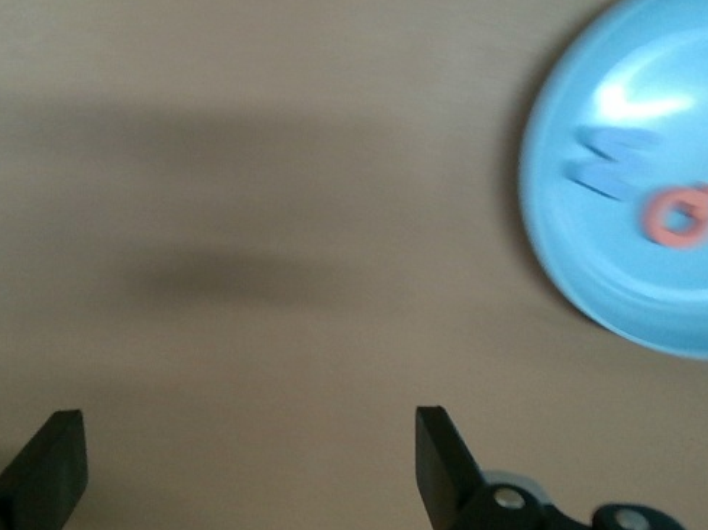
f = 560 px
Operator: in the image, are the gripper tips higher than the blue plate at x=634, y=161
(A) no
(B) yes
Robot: (A) no
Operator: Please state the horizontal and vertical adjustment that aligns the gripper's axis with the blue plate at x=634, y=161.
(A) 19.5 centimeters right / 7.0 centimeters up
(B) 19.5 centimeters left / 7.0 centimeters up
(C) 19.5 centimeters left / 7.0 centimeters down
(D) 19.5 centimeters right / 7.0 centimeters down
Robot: (A) 19.5 centimeters right / 7.0 centimeters up
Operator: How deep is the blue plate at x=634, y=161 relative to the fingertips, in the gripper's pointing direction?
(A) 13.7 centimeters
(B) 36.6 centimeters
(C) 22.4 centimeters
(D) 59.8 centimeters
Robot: (A) 13.7 centimeters
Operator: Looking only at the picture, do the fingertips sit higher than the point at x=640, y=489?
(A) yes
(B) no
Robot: (A) yes
